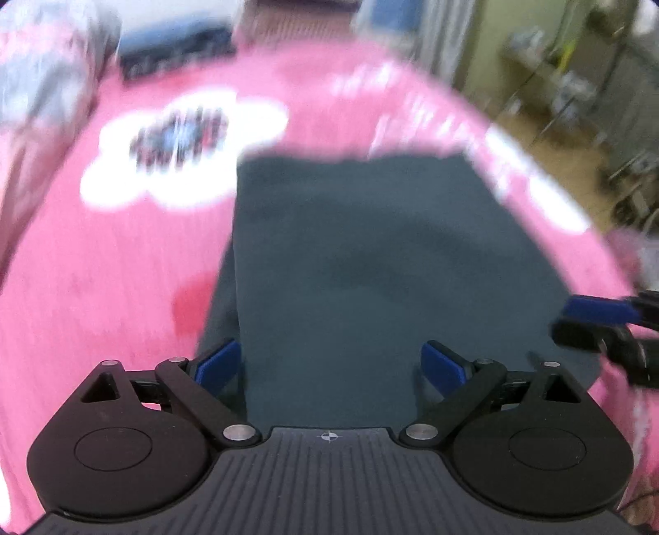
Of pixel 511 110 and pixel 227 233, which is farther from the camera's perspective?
pixel 511 110

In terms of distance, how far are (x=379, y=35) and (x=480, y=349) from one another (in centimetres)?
172.1

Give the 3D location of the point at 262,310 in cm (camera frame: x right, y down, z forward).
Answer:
(-3.8, 2.1, 17.7)

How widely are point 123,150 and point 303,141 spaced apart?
219 mm

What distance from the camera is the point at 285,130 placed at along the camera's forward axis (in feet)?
1.045

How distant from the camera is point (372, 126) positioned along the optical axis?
333 mm

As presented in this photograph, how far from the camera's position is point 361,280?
0.191m

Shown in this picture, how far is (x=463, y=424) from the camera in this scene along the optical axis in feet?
0.211

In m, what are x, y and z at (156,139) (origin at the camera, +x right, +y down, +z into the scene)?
(-0.205, -0.161, 0.305)

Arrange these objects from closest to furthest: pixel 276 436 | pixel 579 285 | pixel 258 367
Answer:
pixel 276 436 < pixel 258 367 < pixel 579 285

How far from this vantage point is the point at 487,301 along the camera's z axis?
0.192 meters

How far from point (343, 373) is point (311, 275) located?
0.206 feet

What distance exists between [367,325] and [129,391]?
0.131 meters

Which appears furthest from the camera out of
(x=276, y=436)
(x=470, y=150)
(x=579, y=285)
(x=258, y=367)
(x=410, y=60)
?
(x=410, y=60)

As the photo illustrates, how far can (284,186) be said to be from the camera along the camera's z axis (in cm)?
21.7

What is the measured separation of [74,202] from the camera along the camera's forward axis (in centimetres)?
23.8

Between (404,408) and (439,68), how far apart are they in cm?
173.6

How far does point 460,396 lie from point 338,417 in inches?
3.24

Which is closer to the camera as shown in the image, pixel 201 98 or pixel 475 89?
pixel 201 98

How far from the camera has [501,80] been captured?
1.485m

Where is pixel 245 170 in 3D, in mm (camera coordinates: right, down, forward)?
(-61, -76, 214)

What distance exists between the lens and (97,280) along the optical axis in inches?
7.74
